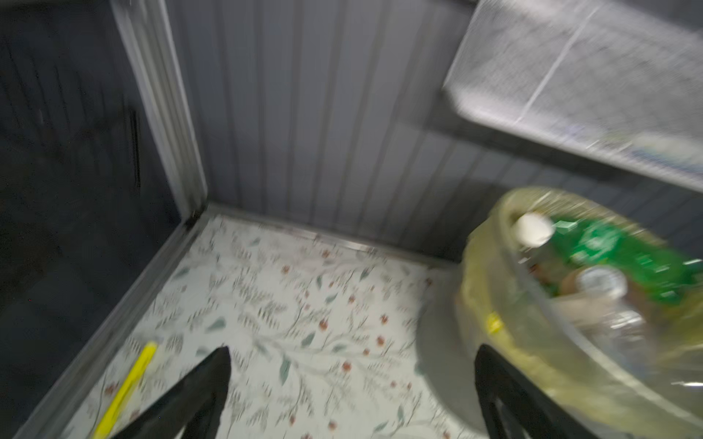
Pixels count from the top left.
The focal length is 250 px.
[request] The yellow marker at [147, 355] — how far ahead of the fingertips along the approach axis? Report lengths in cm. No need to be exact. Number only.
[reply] 16
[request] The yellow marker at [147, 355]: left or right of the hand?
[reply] left
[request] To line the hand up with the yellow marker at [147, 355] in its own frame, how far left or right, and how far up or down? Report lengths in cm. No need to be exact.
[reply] left 28, down 23
